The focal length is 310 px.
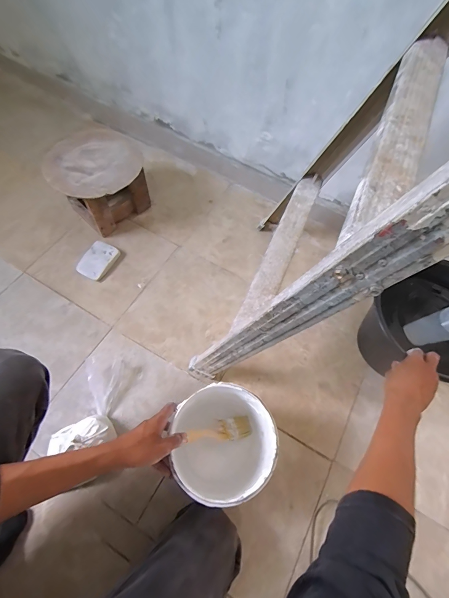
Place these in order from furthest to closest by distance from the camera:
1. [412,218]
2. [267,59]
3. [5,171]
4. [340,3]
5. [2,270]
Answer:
[5,171] > [2,270] > [267,59] > [340,3] > [412,218]

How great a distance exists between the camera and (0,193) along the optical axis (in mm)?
950

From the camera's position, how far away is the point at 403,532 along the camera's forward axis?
29.5 centimetres

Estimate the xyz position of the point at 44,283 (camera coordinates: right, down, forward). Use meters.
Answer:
(-0.472, -0.042, 0.799)

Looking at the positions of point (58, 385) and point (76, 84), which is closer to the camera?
point (58, 385)

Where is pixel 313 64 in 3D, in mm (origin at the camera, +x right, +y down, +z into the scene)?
(187, -492, 642)

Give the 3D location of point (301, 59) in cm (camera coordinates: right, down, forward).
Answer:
(16.2, -50.6, 64.6)

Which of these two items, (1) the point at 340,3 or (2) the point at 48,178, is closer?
(1) the point at 340,3

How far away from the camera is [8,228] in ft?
2.816

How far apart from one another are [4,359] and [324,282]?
1.378 ft

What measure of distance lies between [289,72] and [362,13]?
16.7cm

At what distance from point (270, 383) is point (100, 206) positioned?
61.6 cm

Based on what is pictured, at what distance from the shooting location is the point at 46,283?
799 millimetres

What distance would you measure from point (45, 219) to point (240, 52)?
2.218 feet

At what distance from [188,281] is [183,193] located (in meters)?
0.314

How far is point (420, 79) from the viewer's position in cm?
38.9

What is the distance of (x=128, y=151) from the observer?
78.4cm

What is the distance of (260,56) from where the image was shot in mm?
685

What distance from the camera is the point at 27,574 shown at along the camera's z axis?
538mm

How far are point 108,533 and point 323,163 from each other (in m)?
0.857

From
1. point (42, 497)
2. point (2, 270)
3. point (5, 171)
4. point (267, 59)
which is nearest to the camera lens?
point (42, 497)

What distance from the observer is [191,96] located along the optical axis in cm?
86.2

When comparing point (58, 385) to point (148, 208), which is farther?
point (148, 208)
